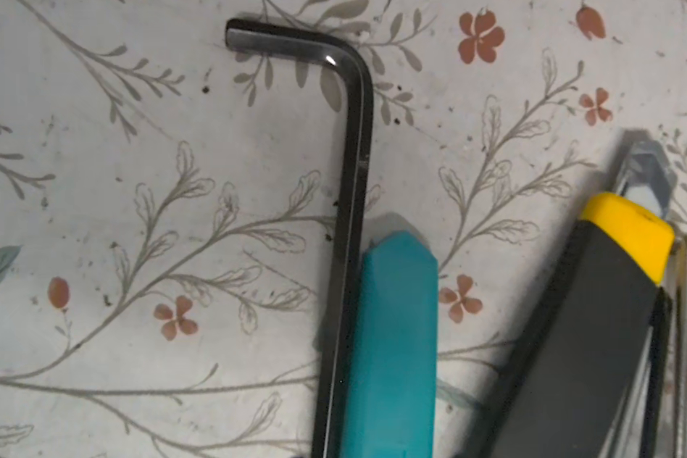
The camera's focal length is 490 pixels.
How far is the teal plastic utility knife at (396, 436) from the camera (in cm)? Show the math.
Real size ≈ 2.6 cm
Opposite edges: (343, 435), (432, 437)
Apparent size = √((432 - 343)² + (437 - 435)²) = 89 px
Distance = focal length · real size / apparent size = 490 · 2.6 / 89 = 14.3 cm
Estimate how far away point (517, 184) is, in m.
0.161
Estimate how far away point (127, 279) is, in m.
0.143
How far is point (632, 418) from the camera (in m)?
0.160
